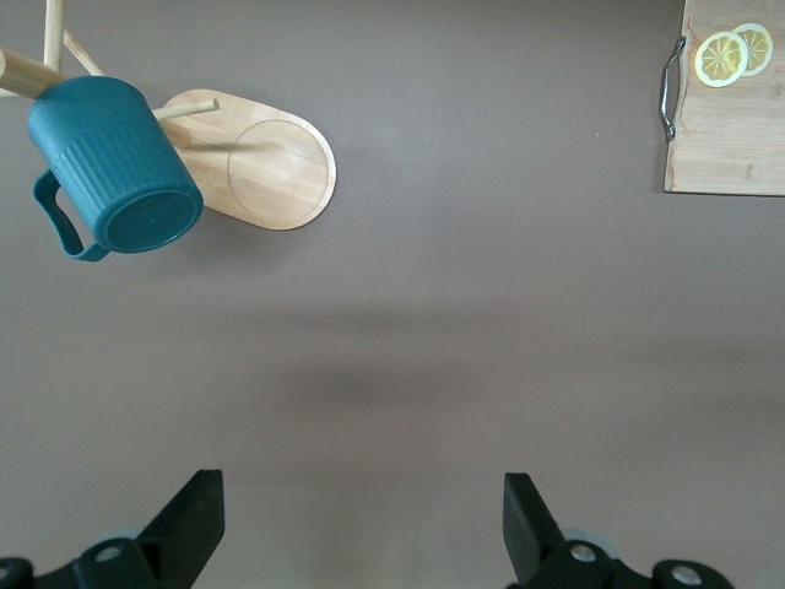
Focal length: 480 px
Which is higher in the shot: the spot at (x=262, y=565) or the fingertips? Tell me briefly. In the shot, the fingertips appear higher than the spot at (x=262, y=565).
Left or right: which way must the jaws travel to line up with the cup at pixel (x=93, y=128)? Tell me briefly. Left, judging by the image.
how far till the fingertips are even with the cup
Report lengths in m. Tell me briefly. The cup: 0.169 m.
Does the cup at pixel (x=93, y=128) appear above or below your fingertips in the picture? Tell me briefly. In the picture, the cup at pixel (x=93, y=128) is above the fingertips.
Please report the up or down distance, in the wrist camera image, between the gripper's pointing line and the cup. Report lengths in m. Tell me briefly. That's 0.164 m up, gripper frame.
